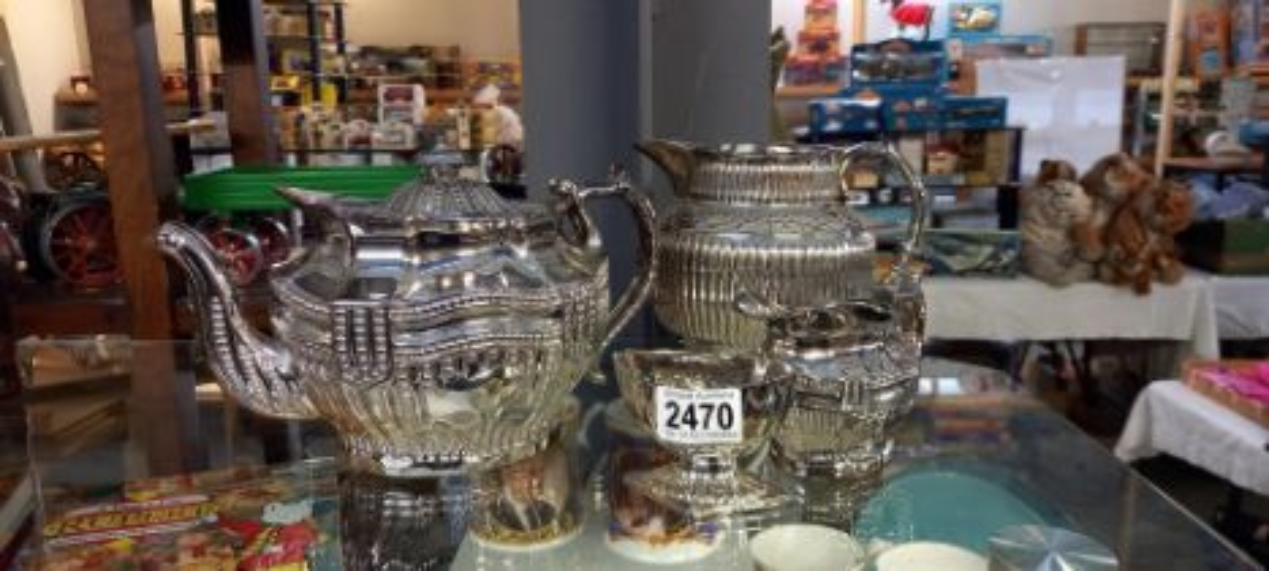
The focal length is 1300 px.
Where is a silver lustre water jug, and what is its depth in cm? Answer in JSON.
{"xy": [762, 235], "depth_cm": 74.7}
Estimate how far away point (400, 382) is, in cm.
58.3
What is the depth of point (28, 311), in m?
0.85
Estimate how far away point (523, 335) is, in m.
0.59
